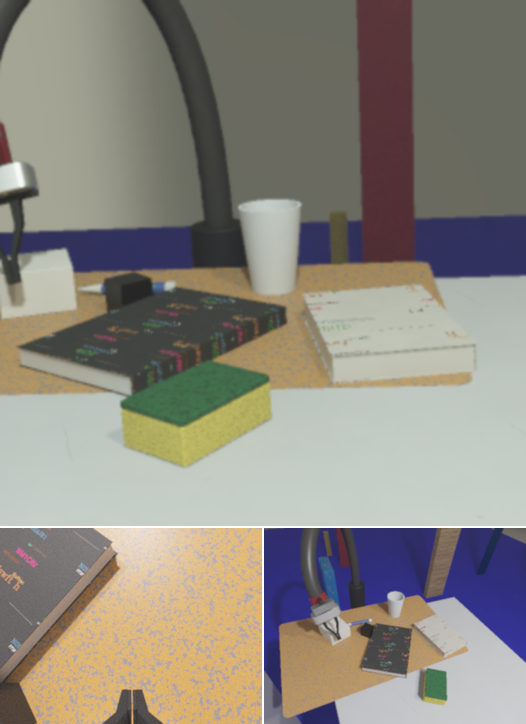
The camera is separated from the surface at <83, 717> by 20 cm.
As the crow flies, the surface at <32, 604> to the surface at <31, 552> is 5 cm.
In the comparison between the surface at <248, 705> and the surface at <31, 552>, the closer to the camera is the surface at <248, 705>.
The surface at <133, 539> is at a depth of 23 cm.
